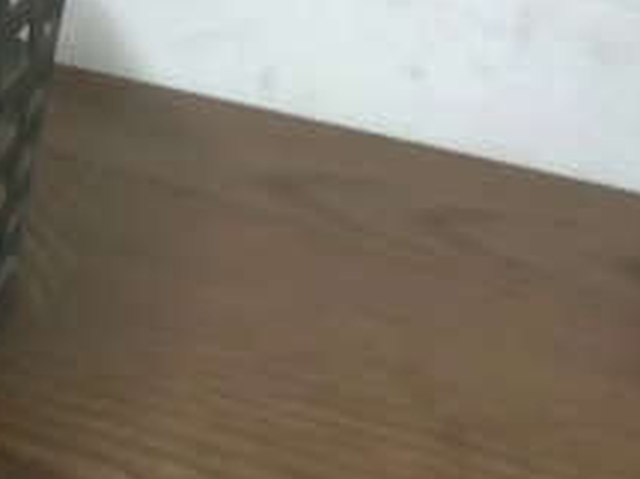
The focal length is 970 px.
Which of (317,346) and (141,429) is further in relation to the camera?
(317,346)

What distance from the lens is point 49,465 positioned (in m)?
0.32

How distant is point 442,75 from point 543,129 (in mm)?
72

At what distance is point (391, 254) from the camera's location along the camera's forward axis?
49.9 centimetres

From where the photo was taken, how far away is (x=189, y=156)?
54.3 centimetres

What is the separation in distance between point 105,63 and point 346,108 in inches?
6.28

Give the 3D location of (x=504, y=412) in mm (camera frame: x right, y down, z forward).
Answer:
(75, 72, 407)

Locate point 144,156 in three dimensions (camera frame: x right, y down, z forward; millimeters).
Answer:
(-99, -46, 533)

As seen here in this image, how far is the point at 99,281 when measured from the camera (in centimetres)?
42.3

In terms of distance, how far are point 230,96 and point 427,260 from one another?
0.650ft

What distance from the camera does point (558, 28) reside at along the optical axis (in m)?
0.59

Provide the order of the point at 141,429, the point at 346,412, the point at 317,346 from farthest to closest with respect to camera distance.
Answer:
the point at 317,346 > the point at 346,412 > the point at 141,429

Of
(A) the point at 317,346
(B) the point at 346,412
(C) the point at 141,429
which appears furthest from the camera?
(A) the point at 317,346

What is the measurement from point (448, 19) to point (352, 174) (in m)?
0.11

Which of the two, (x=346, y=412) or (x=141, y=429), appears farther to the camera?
(x=346, y=412)

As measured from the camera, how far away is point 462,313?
1.529 ft

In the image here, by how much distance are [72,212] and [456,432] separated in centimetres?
21.2

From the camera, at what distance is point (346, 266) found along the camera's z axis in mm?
480

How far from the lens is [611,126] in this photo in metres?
0.61

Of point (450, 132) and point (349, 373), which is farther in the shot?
point (450, 132)

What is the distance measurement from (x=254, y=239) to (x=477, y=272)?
0.379ft

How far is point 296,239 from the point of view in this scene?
49.0 cm

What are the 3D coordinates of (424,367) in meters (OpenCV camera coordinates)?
(0.043, 0.055, 0.421)
